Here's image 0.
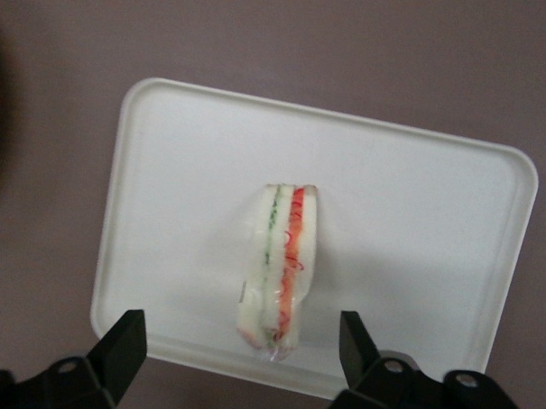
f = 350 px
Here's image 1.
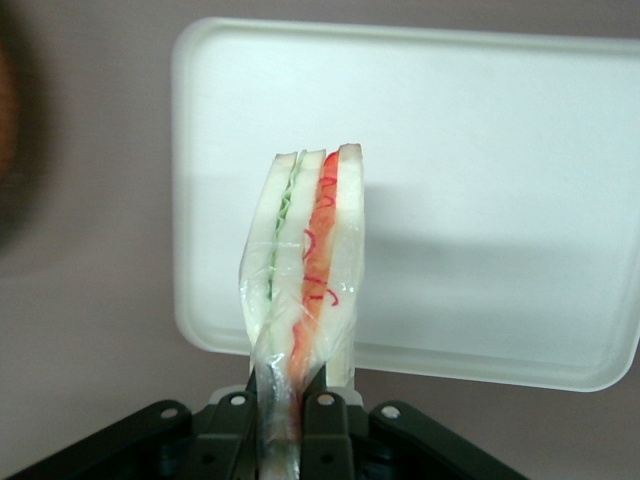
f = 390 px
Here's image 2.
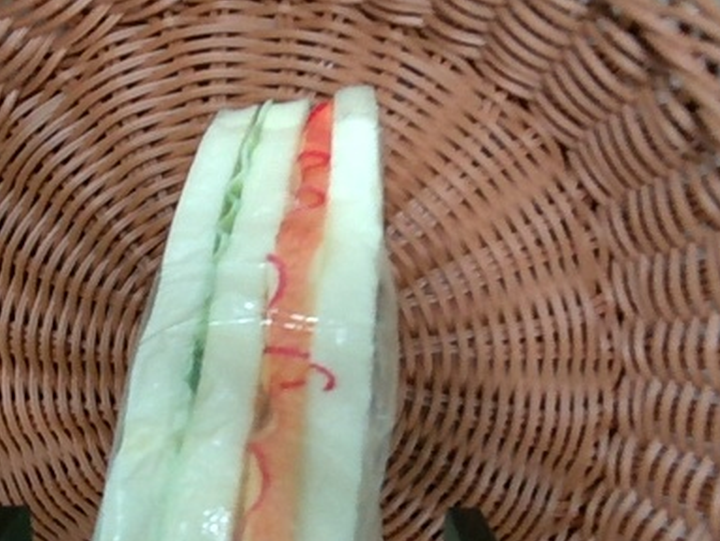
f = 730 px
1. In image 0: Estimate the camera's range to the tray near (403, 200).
roughly 0.323 meters
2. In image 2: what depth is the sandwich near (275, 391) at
roughly 0.141 meters
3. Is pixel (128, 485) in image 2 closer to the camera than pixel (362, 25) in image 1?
yes
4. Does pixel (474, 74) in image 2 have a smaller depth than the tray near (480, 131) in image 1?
yes
